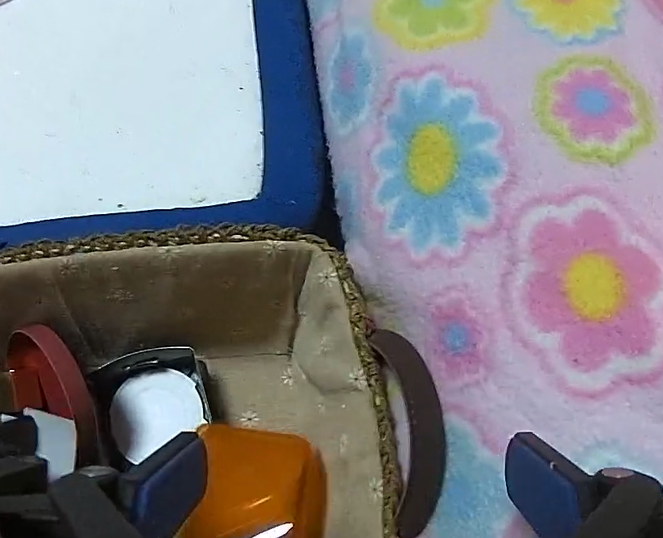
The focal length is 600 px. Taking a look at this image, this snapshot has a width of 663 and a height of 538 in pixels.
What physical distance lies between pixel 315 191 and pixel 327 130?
0.037 metres

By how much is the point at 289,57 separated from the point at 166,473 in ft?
0.899

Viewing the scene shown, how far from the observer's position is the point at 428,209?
23.0 cm

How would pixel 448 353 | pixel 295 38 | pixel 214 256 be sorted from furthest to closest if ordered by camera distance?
pixel 295 38 > pixel 214 256 > pixel 448 353

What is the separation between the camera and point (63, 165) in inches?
12.17

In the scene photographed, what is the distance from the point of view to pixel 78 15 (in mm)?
359

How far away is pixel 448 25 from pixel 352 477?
20.1 centimetres

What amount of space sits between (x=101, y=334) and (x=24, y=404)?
57mm

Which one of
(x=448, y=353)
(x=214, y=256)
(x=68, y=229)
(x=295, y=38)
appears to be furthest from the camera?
(x=295, y=38)

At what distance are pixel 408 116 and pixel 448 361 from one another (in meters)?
0.104

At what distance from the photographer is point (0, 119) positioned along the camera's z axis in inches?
12.68

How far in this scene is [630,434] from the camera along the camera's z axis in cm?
17.2

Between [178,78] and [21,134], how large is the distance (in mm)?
99

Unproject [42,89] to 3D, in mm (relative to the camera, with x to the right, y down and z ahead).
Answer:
(-178, -112, 331)

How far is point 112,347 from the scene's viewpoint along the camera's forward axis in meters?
0.301

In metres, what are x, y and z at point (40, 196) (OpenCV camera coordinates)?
(-0.158, -0.040, 0.300)

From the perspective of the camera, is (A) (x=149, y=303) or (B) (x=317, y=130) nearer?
(A) (x=149, y=303)

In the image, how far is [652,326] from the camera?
180 mm

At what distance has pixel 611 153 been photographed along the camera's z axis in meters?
0.207

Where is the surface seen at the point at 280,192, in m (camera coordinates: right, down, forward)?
(-0.025, -0.038, 0.296)

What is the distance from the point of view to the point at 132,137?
0.316 metres

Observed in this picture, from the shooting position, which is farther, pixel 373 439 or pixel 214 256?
pixel 214 256

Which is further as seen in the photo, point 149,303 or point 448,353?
point 149,303
